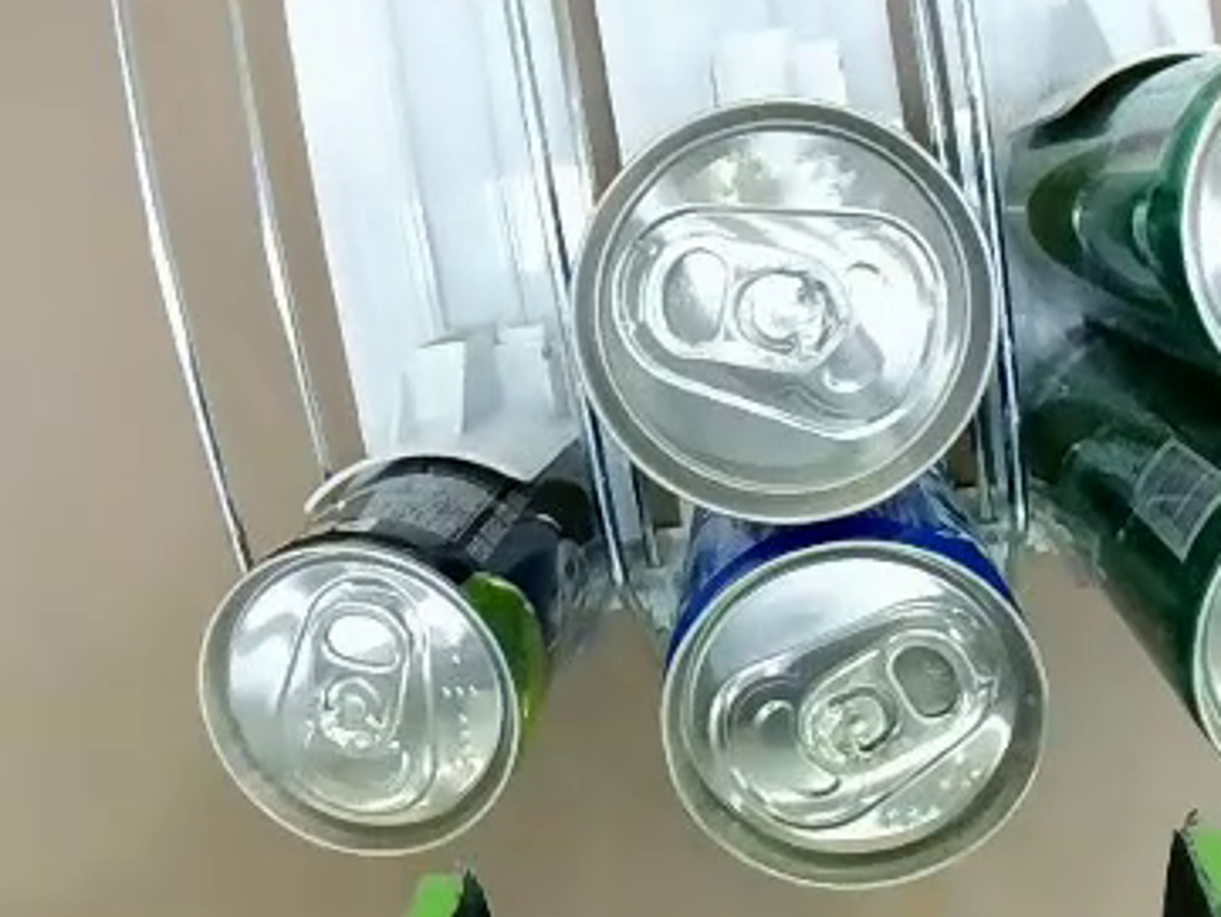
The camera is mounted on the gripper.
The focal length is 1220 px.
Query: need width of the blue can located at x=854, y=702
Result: 50 mm
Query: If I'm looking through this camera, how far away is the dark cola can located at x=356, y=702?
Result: 179 mm
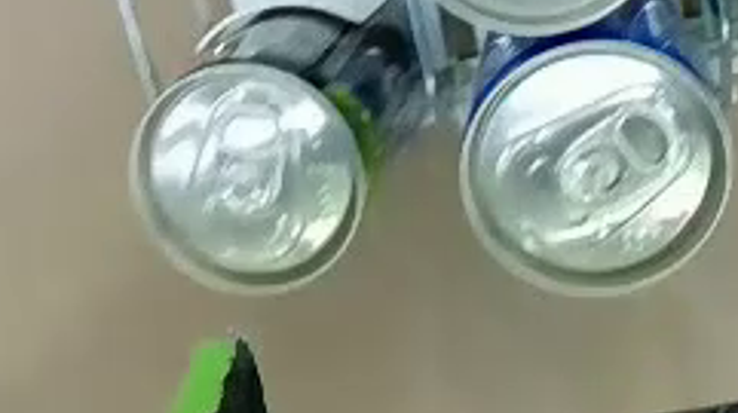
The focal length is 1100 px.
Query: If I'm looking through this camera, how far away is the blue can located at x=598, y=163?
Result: 211 mm
